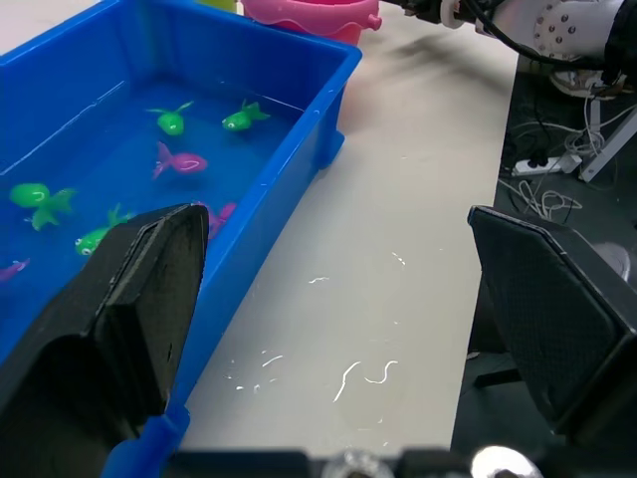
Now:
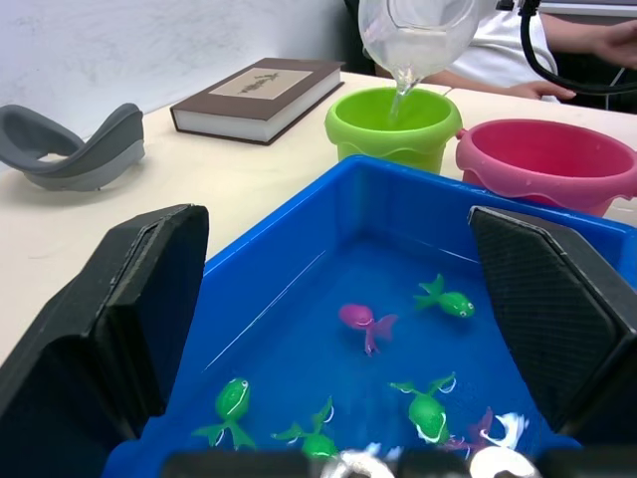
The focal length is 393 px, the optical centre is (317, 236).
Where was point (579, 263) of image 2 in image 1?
on the gripper
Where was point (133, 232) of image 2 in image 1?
on the gripper
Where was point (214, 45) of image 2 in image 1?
out of view
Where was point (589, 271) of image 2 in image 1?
on the gripper
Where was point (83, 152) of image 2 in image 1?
out of view
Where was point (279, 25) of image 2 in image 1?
out of view
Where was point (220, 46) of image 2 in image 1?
out of view
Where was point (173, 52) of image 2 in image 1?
out of view
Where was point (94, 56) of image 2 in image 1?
out of view
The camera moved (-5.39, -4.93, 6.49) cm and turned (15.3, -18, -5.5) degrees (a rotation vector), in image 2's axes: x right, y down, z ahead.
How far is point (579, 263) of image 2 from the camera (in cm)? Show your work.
Same point in image 1: it moves with the camera, so can't triangulate
Estimated depth ≈ 6.4 cm
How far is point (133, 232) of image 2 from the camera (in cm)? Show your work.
Same point in image 1: it moves with the camera, so can't triangulate
Estimated depth ≈ 7.1 cm
